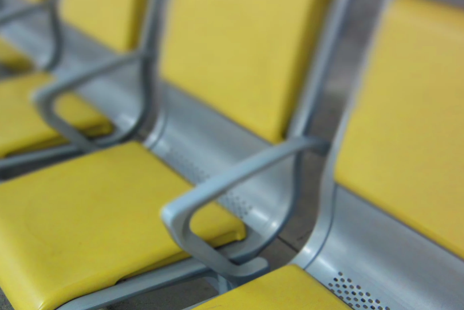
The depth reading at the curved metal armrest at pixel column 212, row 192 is 107.2 cm.
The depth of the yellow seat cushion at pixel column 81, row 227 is 121.3 cm.
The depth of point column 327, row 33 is 113.3 cm.
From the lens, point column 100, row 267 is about 112.9 cm away.
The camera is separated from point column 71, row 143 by 156.0 cm.
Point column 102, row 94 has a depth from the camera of 172.1 cm.
